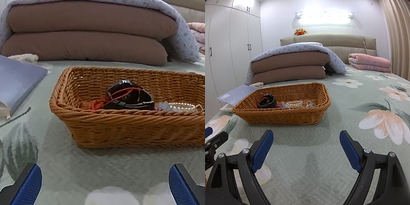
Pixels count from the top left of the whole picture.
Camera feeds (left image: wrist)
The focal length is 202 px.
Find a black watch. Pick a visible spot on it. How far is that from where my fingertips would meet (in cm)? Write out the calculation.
Where the fingertips would meet: at (106, 164), depth: about 13.1 cm
Black watch: at (127, 96), depth: about 28.5 cm
Ahead = object depth - fingertip depth = 28.5 - 13.1 = 15.4 cm
Right of the fingertips: about 2.9 cm
Down from the fingertips: about -5.8 cm
Straight-line distance = sqrt(ahead^2 + right^2 + down^2) = sqrt(15.4^2 + 2.9^2 + (-5.8)^2) = 16.7 cm
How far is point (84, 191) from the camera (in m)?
0.19
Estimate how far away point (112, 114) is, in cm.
20.0
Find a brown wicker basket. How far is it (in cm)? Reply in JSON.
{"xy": [153, 130], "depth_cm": 22.9}
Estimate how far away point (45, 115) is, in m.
0.32
